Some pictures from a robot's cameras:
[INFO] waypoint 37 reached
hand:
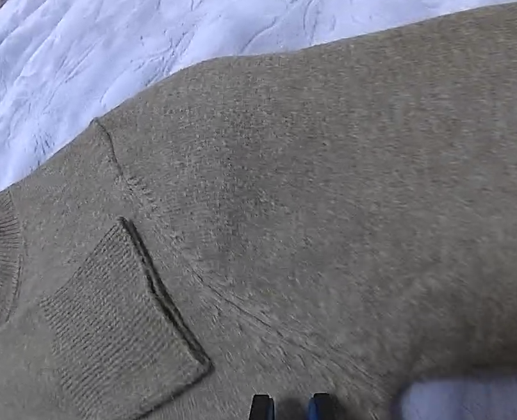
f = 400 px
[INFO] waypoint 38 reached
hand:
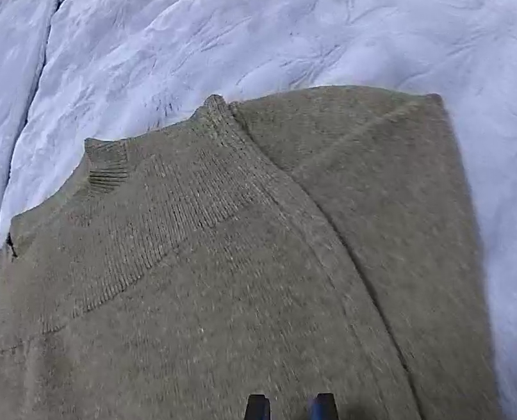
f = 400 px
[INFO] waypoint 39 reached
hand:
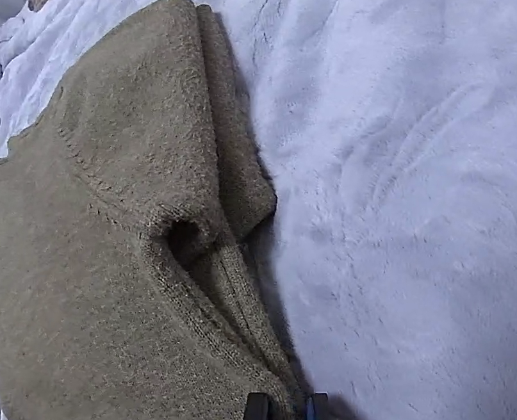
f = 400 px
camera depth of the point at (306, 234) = 13.2cm
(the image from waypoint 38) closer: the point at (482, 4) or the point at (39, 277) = the point at (482, 4)
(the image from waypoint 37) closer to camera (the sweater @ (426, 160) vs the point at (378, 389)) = the point at (378, 389)
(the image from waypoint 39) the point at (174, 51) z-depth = 18.2cm
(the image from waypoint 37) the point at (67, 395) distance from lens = 15.5cm
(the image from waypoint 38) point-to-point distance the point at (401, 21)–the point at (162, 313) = 20.3cm
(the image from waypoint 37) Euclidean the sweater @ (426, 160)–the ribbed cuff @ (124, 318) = 13.2cm
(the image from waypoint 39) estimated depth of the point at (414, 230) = 10.7cm
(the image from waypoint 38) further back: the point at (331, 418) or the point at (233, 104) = the point at (233, 104)
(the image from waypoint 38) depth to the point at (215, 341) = 16.5cm
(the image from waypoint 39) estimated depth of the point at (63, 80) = 25.0cm
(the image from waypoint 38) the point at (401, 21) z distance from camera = 19.7cm
